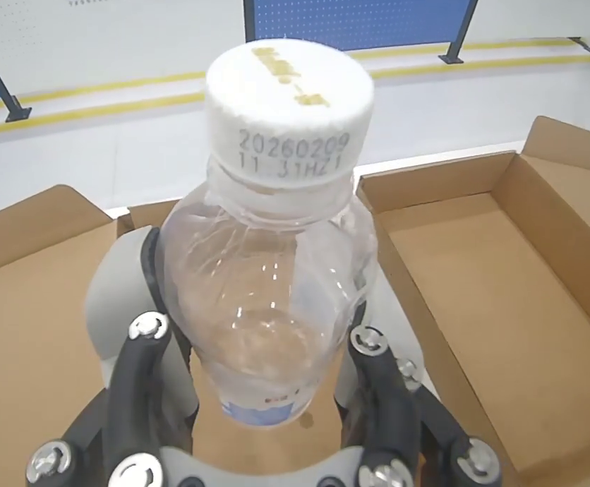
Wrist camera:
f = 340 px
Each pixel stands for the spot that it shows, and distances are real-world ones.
What's the distance between the spot at x=351, y=406 and the spot at x=169, y=1?
2.28 m
What's the camera's distance to the spot at x=88, y=194?
1.53 m
Find the depth of the spot at x=169, y=1.
1.78 m
depth from camera for the spot at x=108, y=189
1.55 m
Along the camera's depth axis, how much farther is the spot at x=83, y=76 than the spot at x=430, y=353?
1.64 m
Are the camera and the spot at x=465, y=304 separated by more than 0.8 m? (yes/no)
No
